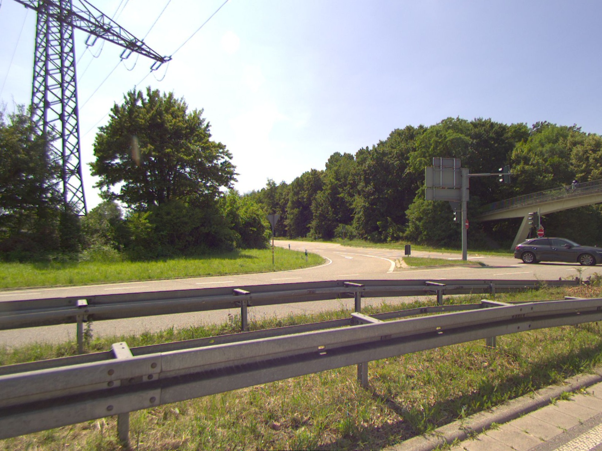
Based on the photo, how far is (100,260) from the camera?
59.0 ft

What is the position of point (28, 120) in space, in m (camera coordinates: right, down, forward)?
(-15.66, -5.81, 21.30)

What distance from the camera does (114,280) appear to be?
43.6 feet

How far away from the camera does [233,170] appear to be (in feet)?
93.5

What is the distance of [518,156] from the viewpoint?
52284 mm

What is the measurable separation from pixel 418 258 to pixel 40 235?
21.1 m

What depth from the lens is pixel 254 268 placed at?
1868 centimetres

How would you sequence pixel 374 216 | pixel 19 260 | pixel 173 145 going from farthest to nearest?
pixel 374 216 → pixel 173 145 → pixel 19 260

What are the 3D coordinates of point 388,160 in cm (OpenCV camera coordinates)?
(1511, -1085, 6424)

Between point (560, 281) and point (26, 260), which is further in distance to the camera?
point (26, 260)

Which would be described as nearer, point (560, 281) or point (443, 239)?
point (560, 281)

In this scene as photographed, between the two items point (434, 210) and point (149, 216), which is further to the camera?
point (434, 210)

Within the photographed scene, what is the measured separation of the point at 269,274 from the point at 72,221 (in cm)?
1295

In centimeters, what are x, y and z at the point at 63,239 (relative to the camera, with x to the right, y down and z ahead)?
(-1302, 73, 2027)

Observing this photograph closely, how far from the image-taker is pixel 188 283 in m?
12.5

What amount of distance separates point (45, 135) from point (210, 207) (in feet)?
37.4

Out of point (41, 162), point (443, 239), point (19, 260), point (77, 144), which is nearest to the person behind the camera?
point (19, 260)

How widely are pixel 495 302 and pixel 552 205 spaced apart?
43085mm

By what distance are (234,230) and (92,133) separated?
12.6m

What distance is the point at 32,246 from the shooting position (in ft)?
62.1

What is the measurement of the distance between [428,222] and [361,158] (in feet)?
91.8

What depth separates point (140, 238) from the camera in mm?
21303

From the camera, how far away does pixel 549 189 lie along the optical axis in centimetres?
4783
